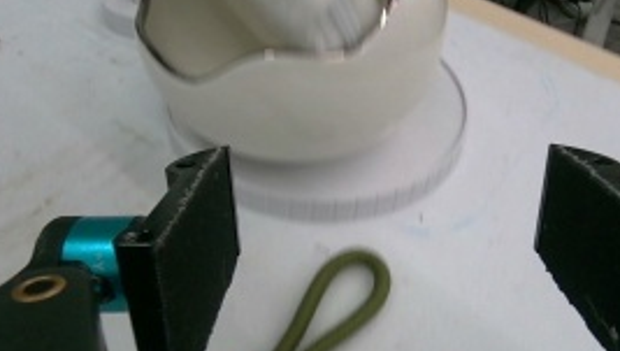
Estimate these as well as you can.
Query: Can you tell how much farther the camera is from point <10, 87> than from point <384, 15>? Give it in centimetres.
Result: 12.1 cm.
Query: Work out whether point <87, 115> or point <249, 205> is the more distant one.
Result: Point <87, 115>.
Query: Point <458, 138> is how far from point <384, 15>? Give it in centimetres.
Result: 10.9 cm.
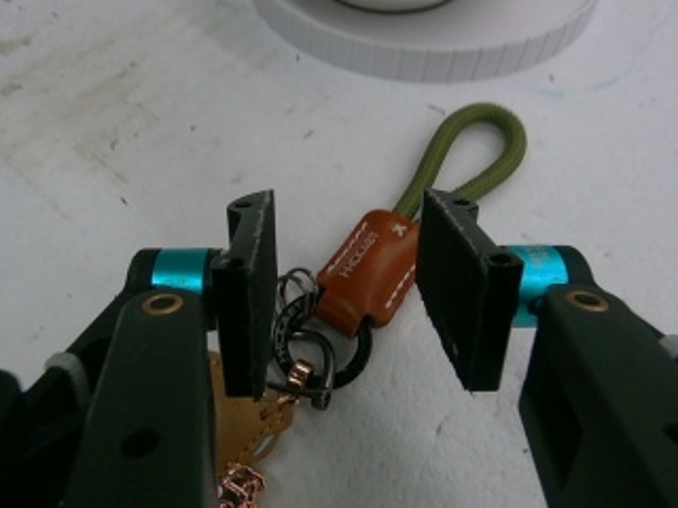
Query: Can you tell how much farther the camera is from point <299, 98> than from point <346, 398>? Give it in centimetres.
Result: 5.7 cm.
Query: Work out whether point <128, 394> or point <600, 274> is the more distant one.
Result: Point <600, 274>.
Query: Point <600, 274> is how far from point <560, 98>? Give it in centimetres.
Result: 7.8 cm.
